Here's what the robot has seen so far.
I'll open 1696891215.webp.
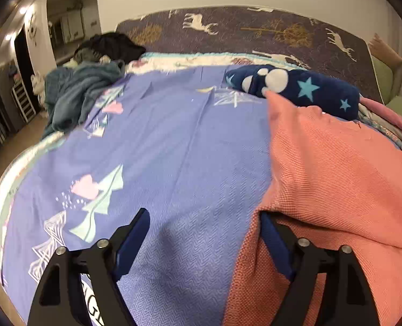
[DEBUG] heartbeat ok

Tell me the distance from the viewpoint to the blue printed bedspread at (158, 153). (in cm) 23.6 cm
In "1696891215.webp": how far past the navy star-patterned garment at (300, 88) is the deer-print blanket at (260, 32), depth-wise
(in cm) 40.6 cm
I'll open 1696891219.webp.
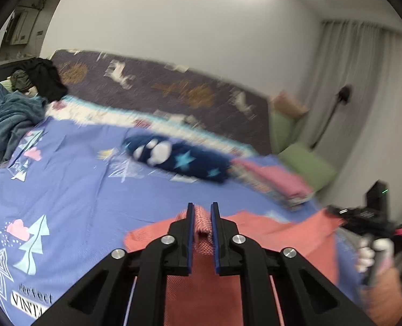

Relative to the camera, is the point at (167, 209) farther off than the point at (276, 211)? no
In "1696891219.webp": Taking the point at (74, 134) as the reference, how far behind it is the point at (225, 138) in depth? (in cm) 51.7 cm
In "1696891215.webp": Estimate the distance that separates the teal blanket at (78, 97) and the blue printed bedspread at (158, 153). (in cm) 51.2 cm
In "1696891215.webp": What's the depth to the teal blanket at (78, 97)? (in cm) 45.3 cm
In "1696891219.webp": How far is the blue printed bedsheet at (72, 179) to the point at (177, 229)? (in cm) 38.9 cm
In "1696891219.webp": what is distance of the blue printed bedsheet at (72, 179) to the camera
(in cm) 32.1 cm
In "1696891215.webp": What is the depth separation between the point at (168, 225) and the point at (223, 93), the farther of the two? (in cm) 19.1 cm
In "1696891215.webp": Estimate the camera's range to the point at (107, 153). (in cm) 33.7 cm
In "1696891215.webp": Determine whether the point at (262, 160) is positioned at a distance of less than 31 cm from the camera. yes
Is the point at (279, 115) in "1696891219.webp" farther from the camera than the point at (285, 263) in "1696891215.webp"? yes
